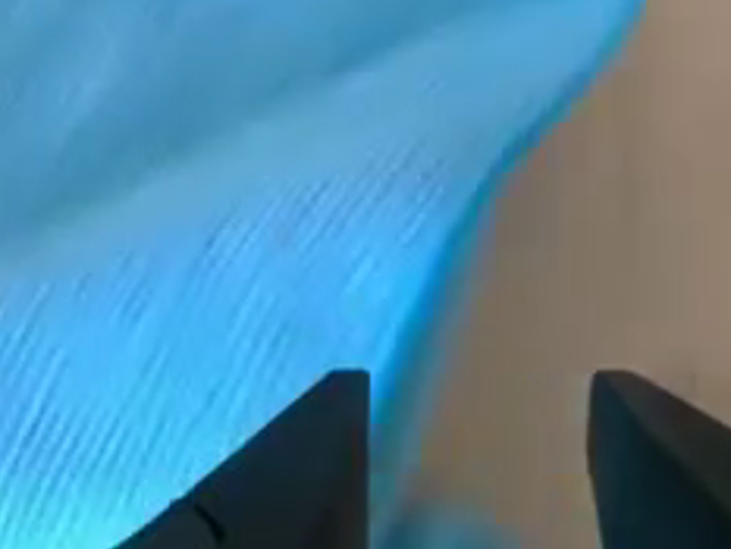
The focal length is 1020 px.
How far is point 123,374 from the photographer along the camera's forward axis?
163mm

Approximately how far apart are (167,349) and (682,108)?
0.118 metres

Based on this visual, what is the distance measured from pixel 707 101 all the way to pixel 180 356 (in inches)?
4.83

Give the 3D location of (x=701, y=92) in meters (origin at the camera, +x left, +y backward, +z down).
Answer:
(-0.071, -0.211, -0.039)

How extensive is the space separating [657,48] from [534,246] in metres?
0.054

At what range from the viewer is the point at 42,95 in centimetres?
18.1

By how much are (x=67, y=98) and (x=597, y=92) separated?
0.340 ft

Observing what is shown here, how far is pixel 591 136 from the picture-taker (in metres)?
0.203

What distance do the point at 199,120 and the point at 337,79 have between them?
27mm

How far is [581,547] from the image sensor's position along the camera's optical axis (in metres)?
0.182

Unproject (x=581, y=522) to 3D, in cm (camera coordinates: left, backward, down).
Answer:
(-3.9, -18.3, 4.5)

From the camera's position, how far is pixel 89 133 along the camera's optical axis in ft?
0.594

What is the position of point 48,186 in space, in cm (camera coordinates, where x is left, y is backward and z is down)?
(5.5, -17.7, -1.5)

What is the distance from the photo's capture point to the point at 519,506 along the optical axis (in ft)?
0.593

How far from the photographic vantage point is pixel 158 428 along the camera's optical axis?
160 mm

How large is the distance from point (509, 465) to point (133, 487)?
0.218ft

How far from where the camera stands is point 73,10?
18.6 centimetres

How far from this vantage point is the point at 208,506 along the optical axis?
7.4 cm
